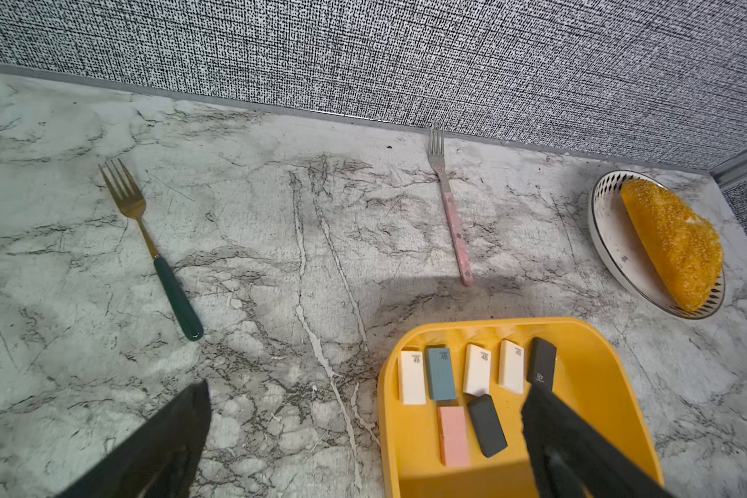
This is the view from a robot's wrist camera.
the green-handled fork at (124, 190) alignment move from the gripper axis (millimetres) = left 239; down 36
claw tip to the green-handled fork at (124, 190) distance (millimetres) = 341
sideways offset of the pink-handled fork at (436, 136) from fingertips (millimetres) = right 111
